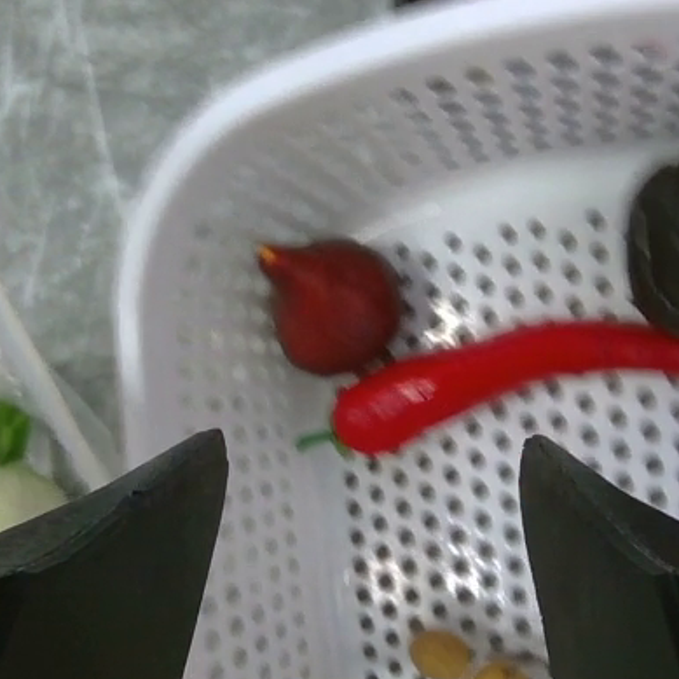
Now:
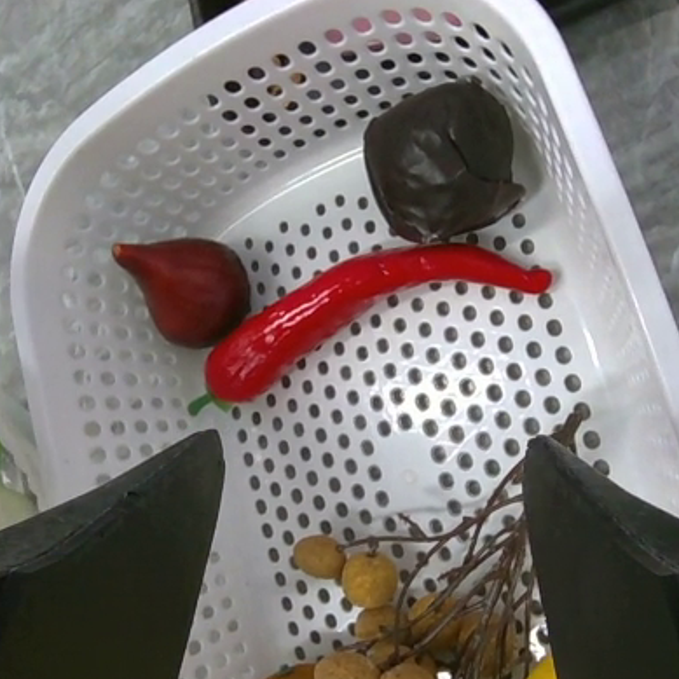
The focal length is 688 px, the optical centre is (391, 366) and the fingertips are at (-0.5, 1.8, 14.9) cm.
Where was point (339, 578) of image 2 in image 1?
out of view
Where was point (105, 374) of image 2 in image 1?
[214, 393]
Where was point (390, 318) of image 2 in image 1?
[574, 393]
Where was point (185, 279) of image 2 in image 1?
[339, 300]
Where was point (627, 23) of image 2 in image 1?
out of view
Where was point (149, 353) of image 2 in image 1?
[262, 371]
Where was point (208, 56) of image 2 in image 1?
[471, 42]
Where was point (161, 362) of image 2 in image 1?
[273, 382]
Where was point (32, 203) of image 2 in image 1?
[169, 172]
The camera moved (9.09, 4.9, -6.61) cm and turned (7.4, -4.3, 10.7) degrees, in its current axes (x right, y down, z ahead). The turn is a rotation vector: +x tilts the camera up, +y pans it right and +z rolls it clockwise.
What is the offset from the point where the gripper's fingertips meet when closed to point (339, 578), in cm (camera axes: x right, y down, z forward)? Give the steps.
In image 1: out of view, so can't triangulate
Estimated depth ≈ 29.6 cm
Right of the camera = (x − centre x) × depth ÷ focal length = (339 − 391) × 29.6 ÷ 688 = -2.2 cm
Down from the camera = (y − centre y) × depth ÷ focal length = (578 − 366) × 29.6 ÷ 688 = 9.1 cm
Offset = (right, down, depth) − fingertips = (-2.2, 9.1, 29.6) − (-0.5, 1.8, 14.9) = (-1.7, 7.3, 14.7) cm
Is that point where the fingertips would close? no
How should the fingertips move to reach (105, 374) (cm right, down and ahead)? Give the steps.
In image 1: (214, 393)
Lens distortion: small
Corrected for the turn = (214, 393) rotated by (-7.4, 4.3, -10.7) degrees = (282, 509)
Parallax in x = 282 − 105 = 177 px
Pixels from centre = 282 − 391 = -109 px
Depth = (focal length × move right − pixels from centre × move ahead) ÷ parallax = (688 × 9.09 − (-109) × (-6.61)) ÷ 177 = (6253.92 − 720.49) ÷ 177 = 5533.43 ÷ 177 = 31.3 cm
Right of the camera = (x − centre x) × depth ÷ focal length = (105 − 391) × 31.3 ÷ 688 = -13.0 cm
Down from the camera = (y − centre y) × depth ÷ focal length = (374 − 366) × 31.3 ÷ 688 = 0.4 cm
Offset = (right, down, depth) − fingertips = (-13.0, 0.4, 31.3) − (-0.5, 1.8, 14.9) = (-12.5, -1.4, 16.4) cm
Is that point where the fingertips would close? no
